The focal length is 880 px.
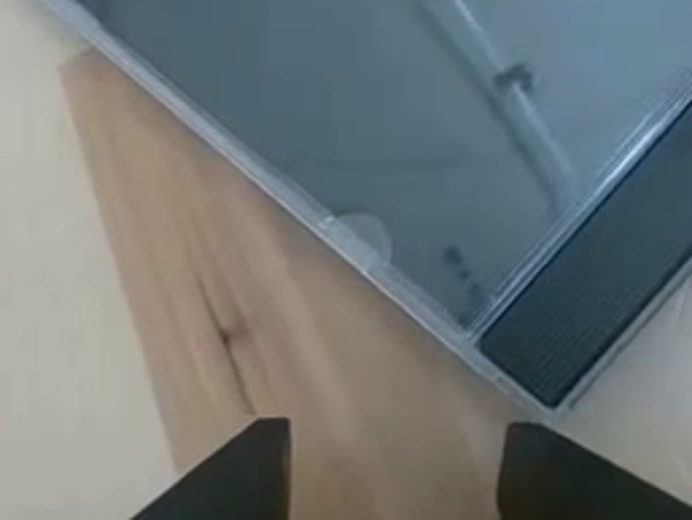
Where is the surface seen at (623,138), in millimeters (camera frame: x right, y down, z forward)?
(38, -16, 121)

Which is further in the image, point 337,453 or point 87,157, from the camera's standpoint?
point 87,157

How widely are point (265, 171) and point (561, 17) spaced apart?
49mm

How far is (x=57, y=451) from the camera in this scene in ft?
0.424

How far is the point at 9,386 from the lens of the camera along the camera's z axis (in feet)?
0.442

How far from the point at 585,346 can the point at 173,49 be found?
8.1 centimetres

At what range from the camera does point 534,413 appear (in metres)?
0.114

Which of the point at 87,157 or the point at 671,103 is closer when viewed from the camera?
the point at 671,103

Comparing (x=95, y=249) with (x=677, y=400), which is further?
(x=95, y=249)

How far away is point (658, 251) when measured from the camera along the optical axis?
11.5cm

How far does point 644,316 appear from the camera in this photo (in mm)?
113

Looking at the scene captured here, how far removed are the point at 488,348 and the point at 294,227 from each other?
34mm

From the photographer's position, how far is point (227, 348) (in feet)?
0.416

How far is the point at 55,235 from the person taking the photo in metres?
0.140

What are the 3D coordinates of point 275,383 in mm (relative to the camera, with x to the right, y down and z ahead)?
(-10, 18, 123)

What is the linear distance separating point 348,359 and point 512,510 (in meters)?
0.032

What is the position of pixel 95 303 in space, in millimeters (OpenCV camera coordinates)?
(-39, 7, 135)

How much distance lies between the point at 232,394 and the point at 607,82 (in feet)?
0.225

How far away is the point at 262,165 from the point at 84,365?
0.041 metres

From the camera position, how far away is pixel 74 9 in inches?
6.00

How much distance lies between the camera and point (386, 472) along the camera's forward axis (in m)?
0.116
